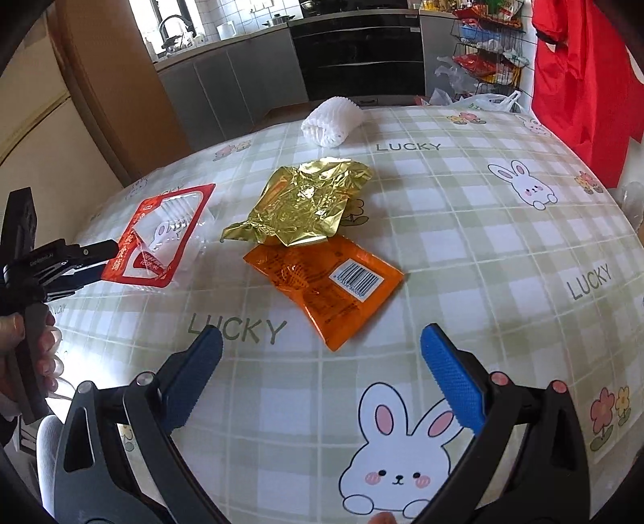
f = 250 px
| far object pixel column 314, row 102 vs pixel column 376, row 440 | Pixel column 314, row 102 |
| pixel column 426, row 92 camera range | 1.4 metres |
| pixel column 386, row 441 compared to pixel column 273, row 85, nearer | Pixel column 386, row 441 |
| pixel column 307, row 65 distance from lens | 1.4 metres |
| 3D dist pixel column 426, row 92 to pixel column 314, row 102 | 0.9 metres |
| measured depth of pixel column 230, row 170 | 0.4 metres |
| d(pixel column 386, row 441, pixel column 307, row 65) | 2.0 metres |
